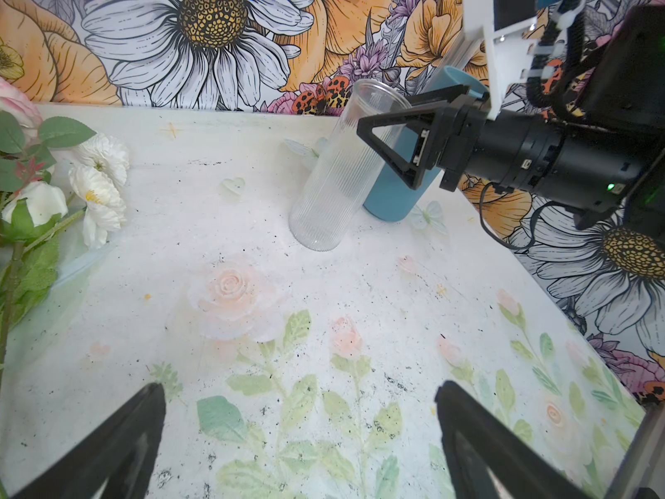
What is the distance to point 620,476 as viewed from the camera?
424mm

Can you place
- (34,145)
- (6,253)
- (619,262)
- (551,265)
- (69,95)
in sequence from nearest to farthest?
1. (6,253)
2. (34,145)
3. (69,95)
4. (619,262)
5. (551,265)

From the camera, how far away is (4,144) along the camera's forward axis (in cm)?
22.8

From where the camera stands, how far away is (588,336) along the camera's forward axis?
629mm

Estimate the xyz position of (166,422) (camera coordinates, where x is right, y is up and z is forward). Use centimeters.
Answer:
(-14.6, -14.1, 23.5)

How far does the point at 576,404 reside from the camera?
1.511 feet

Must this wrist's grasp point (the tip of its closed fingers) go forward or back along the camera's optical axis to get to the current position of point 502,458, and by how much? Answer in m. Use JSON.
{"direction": "back", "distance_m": 0.023}

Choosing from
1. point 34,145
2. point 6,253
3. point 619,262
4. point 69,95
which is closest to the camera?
point 6,253

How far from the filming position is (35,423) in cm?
19.8

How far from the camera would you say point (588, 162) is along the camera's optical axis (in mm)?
227

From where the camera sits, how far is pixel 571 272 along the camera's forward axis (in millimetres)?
629

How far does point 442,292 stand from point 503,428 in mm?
415

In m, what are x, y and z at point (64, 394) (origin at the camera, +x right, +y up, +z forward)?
(-0.224, -0.113, 0.213)

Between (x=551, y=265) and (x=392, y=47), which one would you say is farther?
(x=551, y=265)

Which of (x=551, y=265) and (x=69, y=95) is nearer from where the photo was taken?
(x=69, y=95)

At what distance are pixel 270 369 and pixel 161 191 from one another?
0.26 metres

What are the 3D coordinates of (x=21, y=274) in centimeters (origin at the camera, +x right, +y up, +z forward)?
(-28.0, -2.1, 22.2)

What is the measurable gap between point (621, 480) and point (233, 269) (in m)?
0.56

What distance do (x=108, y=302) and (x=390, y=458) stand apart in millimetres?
324

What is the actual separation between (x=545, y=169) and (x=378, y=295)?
234mm

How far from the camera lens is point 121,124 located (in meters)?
0.38

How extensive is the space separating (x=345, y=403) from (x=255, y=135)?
420 mm

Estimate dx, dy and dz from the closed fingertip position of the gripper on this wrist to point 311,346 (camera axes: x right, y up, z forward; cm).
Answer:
(-1.5, -5.8, 23.4)

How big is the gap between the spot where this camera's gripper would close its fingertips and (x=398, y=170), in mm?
217

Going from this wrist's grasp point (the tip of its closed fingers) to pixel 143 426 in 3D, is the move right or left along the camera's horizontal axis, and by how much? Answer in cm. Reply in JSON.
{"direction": "left", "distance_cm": 4.4}

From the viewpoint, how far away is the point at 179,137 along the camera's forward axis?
41.4 cm

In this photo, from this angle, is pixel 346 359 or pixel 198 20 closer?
pixel 346 359
